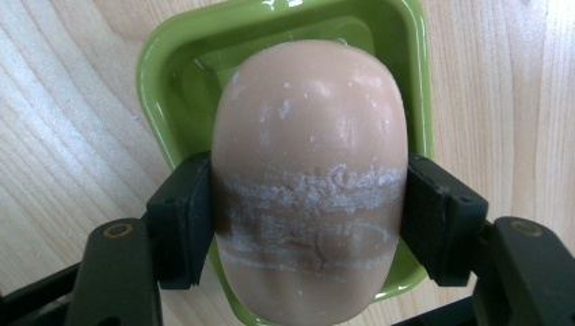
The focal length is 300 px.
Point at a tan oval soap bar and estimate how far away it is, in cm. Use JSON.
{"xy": [309, 146], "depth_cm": 7.1}
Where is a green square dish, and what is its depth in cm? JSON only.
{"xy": [204, 41], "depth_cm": 9.1}
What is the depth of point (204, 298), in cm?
16.4
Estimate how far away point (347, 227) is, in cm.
7.8
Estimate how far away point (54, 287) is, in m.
0.060
